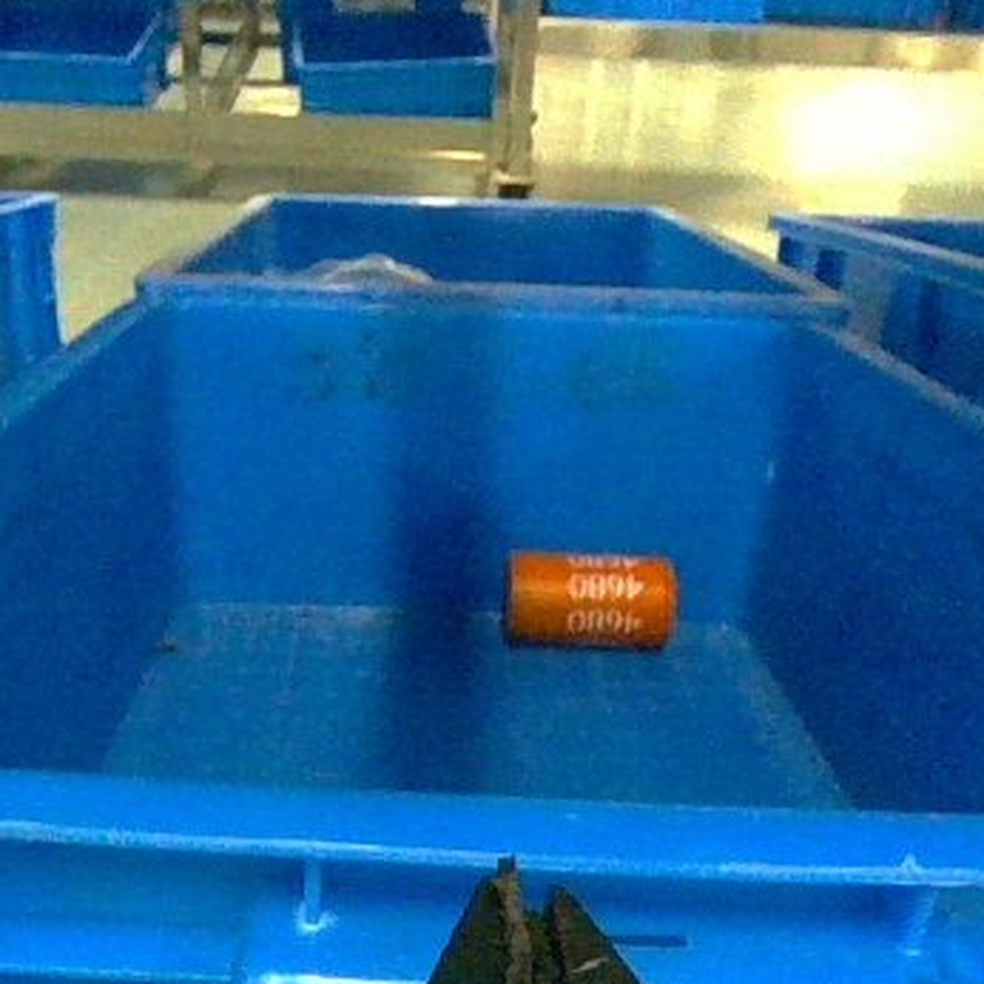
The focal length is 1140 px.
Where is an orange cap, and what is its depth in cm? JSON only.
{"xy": [567, 601], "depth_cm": 53.7}
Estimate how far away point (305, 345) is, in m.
0.532
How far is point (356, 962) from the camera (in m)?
0.149
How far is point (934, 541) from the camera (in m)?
0.379
